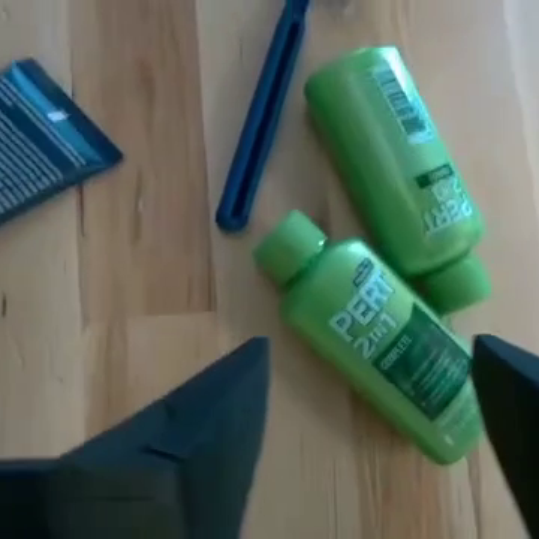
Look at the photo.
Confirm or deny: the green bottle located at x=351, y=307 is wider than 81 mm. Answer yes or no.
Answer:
No.
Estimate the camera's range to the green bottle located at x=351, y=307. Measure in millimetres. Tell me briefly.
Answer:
About 151 mm.
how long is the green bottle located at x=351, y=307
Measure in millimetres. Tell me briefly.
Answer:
Around 93 mm long.
